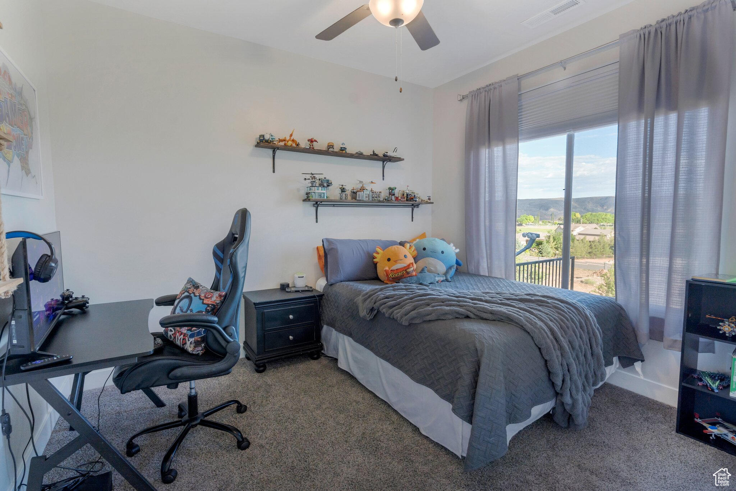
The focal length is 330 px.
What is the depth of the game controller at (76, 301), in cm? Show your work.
Edges: (61, 299), (89, 299)
Actual size: about 16.7 cm
Size in pixels = 89 - 61 = 28 px
Depth = focal length * actual size / size in pixels = 330 * 16.7 / 28 = 196.8 cm
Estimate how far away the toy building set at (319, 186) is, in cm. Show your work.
Edges: (305, 180), (332, 181)
Actual size: about 25.0 cm
Size in pixels = sqrt((332 - 305)^2 + (181 - 180)^2) = 27 px
Depth = focal length * actual size / size in pixels = 330 * 25.0 / 27 = 305.6 cm
